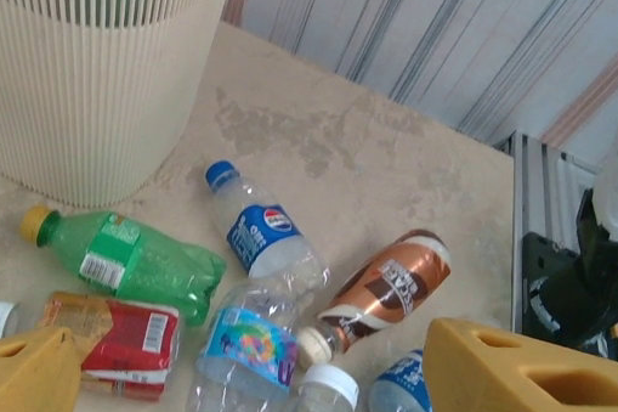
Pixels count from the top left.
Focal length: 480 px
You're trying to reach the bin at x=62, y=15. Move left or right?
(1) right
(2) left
2
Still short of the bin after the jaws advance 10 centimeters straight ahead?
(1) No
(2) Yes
2
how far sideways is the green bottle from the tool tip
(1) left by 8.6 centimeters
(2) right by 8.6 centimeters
1
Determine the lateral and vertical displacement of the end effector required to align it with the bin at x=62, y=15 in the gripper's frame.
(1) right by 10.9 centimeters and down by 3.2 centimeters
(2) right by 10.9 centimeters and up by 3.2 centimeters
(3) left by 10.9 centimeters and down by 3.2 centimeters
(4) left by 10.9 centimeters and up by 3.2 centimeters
4
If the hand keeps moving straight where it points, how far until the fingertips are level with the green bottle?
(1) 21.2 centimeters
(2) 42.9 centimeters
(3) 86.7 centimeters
1
